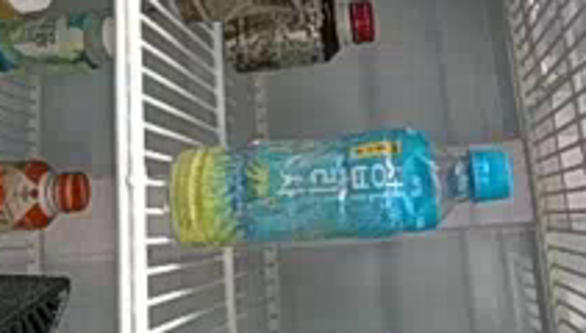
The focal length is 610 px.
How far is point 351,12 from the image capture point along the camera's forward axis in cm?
50.2

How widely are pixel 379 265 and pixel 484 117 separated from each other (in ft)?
0.627

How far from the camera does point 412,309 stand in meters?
0.626

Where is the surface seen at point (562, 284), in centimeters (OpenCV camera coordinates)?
(24.9, 10.8, 56.9)

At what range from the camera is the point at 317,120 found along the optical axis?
0.671 metres

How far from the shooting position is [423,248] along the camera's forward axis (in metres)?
0.627

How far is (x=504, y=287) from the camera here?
60.8 cm

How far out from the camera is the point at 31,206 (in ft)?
1.784

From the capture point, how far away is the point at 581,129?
0.442m

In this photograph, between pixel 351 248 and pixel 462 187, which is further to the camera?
pixel 351 248

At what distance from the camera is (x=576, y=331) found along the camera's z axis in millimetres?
509

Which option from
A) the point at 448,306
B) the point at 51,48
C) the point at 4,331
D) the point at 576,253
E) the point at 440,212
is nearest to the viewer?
the point at 4,331

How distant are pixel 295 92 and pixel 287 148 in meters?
0.312

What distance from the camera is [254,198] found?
36.0 centimetres

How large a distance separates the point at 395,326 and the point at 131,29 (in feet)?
1.385

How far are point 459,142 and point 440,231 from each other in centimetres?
9.7

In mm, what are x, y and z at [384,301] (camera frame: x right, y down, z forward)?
(94, 136, 632)

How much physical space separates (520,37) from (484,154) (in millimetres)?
310

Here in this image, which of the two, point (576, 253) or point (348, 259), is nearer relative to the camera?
point (576, 253)

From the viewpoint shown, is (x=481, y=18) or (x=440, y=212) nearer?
(x=440, y=212)

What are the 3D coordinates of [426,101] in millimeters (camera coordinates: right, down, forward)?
(145, -71, 651)

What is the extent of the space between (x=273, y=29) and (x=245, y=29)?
2.4 cm

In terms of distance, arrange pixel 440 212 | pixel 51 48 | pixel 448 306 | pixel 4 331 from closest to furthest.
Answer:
pixel 4 331
pixel 440 212
pixel 51 48
pixel 448 306
